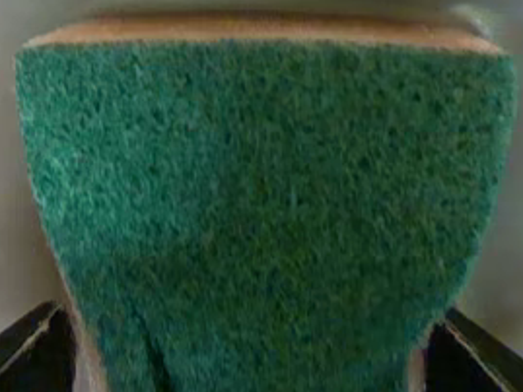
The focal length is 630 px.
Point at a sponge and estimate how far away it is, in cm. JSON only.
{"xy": [269, 187], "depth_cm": 6.9}
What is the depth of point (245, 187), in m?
0.069
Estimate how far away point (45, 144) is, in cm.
7.0
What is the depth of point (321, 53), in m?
0.066
